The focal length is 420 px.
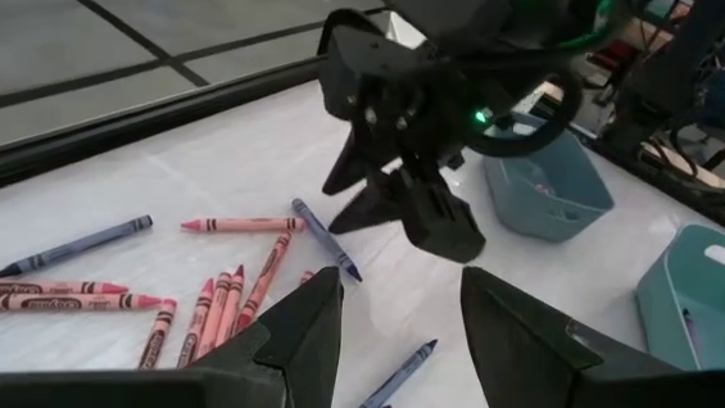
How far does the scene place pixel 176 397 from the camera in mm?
36

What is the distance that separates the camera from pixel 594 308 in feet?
1.24

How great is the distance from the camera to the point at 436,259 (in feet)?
1.18

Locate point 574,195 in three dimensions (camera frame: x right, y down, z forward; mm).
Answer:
(236, -9, 462)

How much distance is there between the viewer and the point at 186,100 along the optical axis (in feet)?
1.30

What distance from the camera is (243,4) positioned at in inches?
99.68

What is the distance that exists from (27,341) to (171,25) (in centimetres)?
222.7

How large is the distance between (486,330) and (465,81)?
159mm

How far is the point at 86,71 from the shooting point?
5.348 feet

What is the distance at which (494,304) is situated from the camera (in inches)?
3.30

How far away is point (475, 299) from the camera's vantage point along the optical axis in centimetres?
9.4

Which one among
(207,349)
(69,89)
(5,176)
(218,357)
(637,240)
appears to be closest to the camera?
(218,357)

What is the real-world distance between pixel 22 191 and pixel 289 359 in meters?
0.31

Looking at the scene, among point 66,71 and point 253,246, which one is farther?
point 66,71

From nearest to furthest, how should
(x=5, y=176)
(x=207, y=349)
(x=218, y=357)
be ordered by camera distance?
(x=218, y=357), (x=207, y=349), (x=5, y=176)

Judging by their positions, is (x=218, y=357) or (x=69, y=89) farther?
(x=69, y=89)

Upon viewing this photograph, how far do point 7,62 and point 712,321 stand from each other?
2.10 m

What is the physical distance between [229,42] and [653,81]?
6.669 feet

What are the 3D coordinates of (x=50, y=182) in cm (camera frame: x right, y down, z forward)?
(-22.1, -1.5, 29.3)

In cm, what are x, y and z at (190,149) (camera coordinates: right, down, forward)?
(-15.0, -4.7, 36.4)

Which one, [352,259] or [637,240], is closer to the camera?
[352,259]

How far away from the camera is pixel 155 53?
1.88 m

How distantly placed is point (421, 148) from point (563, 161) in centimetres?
32.9
